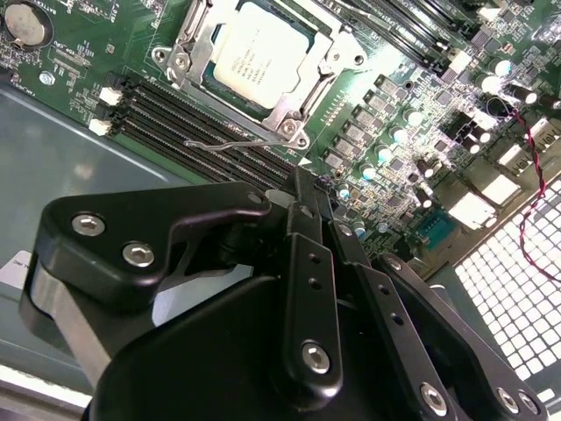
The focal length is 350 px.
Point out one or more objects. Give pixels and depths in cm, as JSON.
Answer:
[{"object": "lever", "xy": [231, 145], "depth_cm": 21.5}, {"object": "cpu", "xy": [262, 55], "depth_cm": 18.1}]

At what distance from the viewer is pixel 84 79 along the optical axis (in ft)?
0.65

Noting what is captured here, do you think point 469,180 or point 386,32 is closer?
point 386,32

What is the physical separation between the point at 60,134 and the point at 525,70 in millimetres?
269

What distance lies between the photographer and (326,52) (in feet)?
0.59

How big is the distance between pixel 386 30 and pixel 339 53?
0.03m

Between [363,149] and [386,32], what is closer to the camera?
[386,32]

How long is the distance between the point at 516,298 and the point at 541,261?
0.071ft

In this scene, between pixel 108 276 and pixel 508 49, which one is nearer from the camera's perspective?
pixel 108 276

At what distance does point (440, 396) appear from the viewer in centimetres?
6.6

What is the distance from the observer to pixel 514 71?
0.619ft

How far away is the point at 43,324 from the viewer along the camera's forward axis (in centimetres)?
7.6

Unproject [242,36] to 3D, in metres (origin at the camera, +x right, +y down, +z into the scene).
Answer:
(-0.019, -0.088, 0.177)

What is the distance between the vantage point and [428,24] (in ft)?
0.58

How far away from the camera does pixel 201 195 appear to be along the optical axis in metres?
0.10

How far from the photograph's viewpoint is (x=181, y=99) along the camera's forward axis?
20.1 cm

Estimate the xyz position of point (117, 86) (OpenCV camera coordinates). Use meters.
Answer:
(-0.087, -0.066, 0.186)

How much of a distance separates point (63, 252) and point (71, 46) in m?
0.18
